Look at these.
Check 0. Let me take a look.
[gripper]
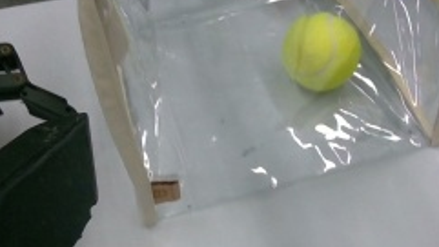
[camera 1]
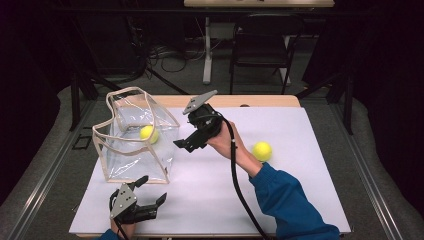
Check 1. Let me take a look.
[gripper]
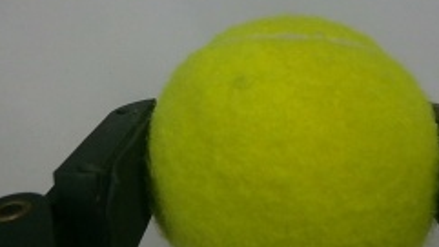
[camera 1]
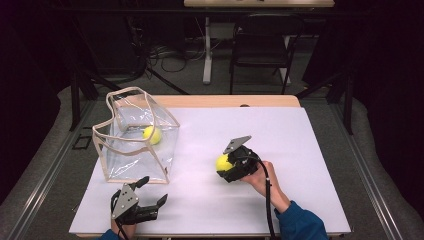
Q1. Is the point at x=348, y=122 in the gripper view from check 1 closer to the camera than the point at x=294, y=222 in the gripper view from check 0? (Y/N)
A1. Y.

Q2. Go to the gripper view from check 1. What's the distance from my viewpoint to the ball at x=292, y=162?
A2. Approximately 6.8 centimeters.

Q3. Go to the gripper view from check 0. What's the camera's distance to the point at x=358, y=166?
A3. Approximately 31.6 centimeters.

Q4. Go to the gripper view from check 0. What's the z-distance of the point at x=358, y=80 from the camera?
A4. Approximately 36.0 centimeters.

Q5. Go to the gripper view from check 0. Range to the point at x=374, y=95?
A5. Approximately 35.2 centimeters.

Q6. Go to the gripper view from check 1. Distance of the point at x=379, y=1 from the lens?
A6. Approximately 18.9 centimeters.

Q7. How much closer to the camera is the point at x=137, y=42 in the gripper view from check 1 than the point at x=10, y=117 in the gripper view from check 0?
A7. 16.4 centimeters.

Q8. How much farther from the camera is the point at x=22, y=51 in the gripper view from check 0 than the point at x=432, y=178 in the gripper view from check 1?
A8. 31.1 centimeters.

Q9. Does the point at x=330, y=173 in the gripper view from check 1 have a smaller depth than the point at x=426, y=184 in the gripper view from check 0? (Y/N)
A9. Y.

